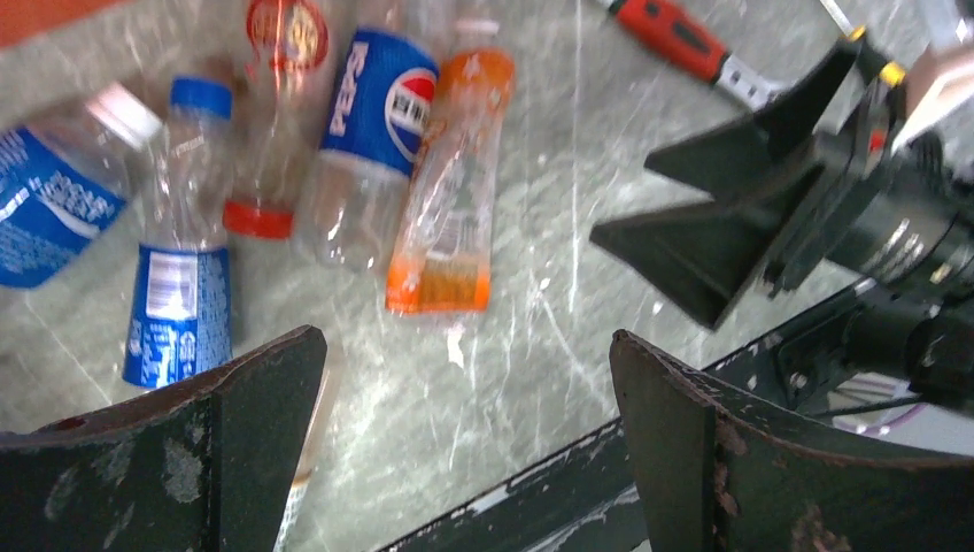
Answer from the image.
If this photo were cut into a left photo and a right photo, which one, right or left, would the screwdriver seen at x=657, y=22 mostly fit into?

right

Consider two statements: the screwdriver seen at x=657, y=22 is to the right of the bottle seen at x=349, y=207, and the screwdriver seen at x=657, y=22 is to the left of the bottle seen at x=349, y=207. Which statement fails, the first claim or the second claim?

the second claim

Sideways bump of the bottle seen at x=349, y=207 with the gripper: trailing edge is right or left, camera view?

right

